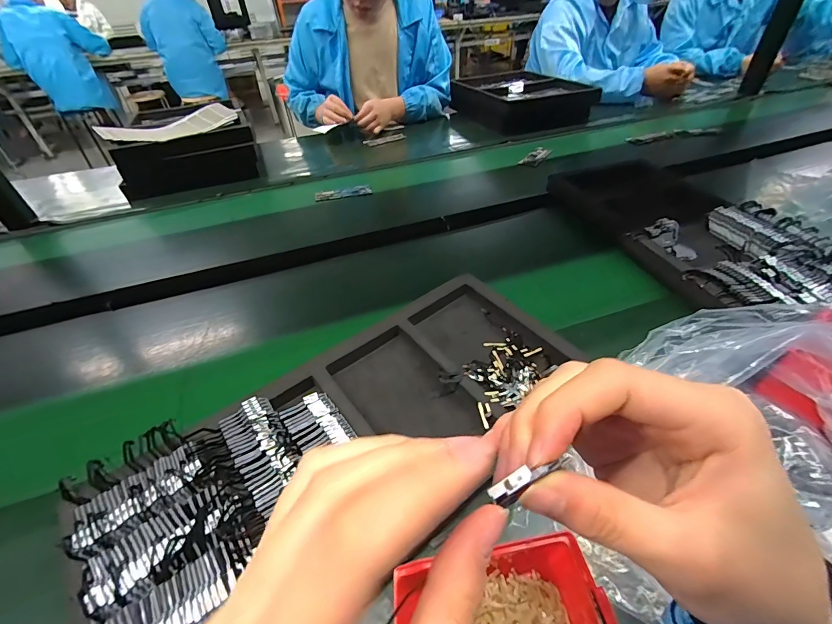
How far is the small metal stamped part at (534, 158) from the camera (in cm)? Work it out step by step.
Edge pixels: (517, 164), (550, 150)
Physical span ~ 9.2 cm
Apparent span = sqrt((550 - 517)**2 + (164 - 150)**2) = 36 px
Focal length ~ 380 px
Depth = focal length * physical span / apparent span = 380 * 9.2 / 36 = 97.1 cm
